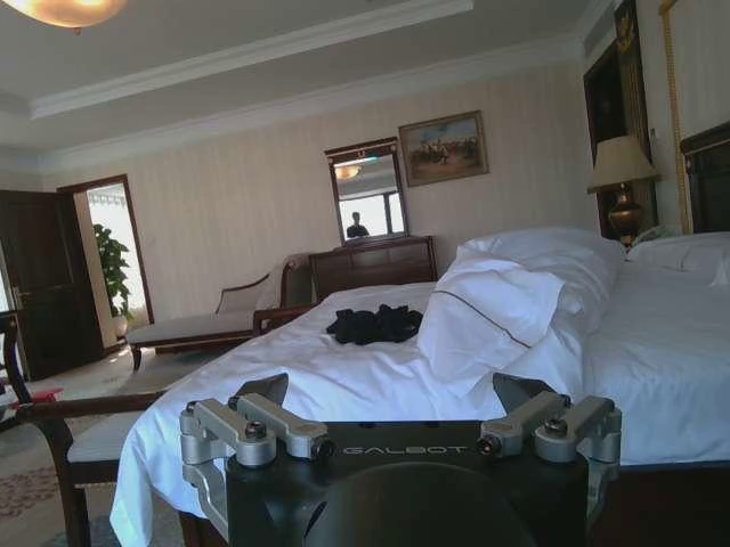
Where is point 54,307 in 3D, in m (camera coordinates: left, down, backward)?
(3.405, 0.292, -4.864)

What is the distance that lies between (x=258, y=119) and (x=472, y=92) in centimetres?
218.5

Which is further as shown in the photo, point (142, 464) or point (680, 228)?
point (680, 228)

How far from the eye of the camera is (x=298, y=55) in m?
3.624

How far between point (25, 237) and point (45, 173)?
0.922 meters

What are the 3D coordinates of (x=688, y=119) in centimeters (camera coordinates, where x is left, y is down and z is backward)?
(-182.1, -91.4, -252.0)

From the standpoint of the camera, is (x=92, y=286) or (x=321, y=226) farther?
(x=92, y=286)

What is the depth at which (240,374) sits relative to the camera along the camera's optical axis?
112.3cm

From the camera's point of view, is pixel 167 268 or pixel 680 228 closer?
pixel 680 228

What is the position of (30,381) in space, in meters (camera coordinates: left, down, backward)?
(3.432, 1.030, -4.553)

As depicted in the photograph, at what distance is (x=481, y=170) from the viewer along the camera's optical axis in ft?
14.255

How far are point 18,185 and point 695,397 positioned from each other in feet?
19.916

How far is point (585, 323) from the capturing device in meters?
0.990

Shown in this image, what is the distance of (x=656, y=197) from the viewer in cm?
301.5

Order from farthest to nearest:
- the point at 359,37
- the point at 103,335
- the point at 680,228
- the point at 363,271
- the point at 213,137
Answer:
the point at 103,335 > the point at 213,137 > the point at 363,271 > the point at 359,37 > the point at 680,228

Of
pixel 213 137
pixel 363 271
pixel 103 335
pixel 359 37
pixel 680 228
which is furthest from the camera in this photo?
pixel 103 335

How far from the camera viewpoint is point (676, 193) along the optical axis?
2.734m

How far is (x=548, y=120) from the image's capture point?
13.773 feet

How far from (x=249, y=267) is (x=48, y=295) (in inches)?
86.26

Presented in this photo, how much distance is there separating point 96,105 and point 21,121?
2.461ft

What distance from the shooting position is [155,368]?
433.9 cm

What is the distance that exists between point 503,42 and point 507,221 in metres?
1.621

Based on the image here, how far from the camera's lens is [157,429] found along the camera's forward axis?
1.007 m
